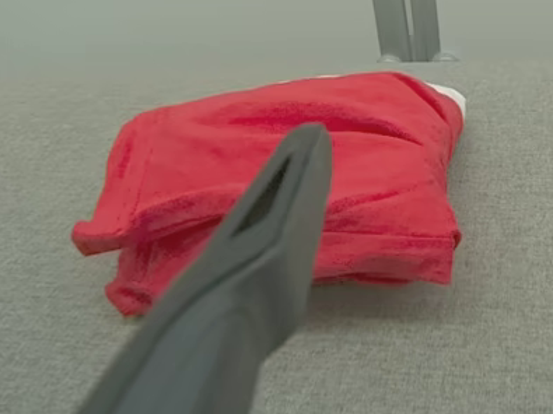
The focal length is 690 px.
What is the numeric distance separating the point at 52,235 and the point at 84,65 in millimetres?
679

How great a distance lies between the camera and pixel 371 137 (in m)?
0.305

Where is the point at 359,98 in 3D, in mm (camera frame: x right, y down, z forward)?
(39, -51, 331)

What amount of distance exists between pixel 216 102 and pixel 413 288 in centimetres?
13.9

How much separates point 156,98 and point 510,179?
0.278 m

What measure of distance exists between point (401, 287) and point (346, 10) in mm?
591

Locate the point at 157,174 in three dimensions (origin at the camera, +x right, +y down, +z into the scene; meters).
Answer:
(-0.051, -0.016, 0.328)

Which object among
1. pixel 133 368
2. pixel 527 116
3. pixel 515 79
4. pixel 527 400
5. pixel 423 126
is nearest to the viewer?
pixel 133 368

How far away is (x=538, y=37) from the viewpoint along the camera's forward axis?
0.750 metres

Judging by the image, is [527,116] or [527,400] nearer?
[527,400]

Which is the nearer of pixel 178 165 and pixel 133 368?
pixel 133 368

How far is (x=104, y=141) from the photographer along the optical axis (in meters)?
0.473

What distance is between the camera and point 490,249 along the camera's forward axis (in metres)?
0.306

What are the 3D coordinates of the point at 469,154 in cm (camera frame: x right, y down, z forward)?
(10.5, -2.7, 37.0)

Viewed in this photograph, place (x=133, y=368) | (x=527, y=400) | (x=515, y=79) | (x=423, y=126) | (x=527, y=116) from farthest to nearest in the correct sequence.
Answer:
(x=515, y=79), (x=527, y=116), (x=423, y=126), (x=527, y=400), (x=133, y=368)

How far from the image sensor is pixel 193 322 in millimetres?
82

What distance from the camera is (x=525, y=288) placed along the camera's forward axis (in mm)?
282

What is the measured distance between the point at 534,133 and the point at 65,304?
0.821ft

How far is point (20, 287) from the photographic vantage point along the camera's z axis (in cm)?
36.7

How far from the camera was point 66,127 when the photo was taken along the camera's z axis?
507 millimetres

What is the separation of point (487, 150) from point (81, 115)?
0.957 ft

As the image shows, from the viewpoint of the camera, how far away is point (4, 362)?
1.079 ft

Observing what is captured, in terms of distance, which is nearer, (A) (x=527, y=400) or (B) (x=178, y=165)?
(A) (x=527, y=400)
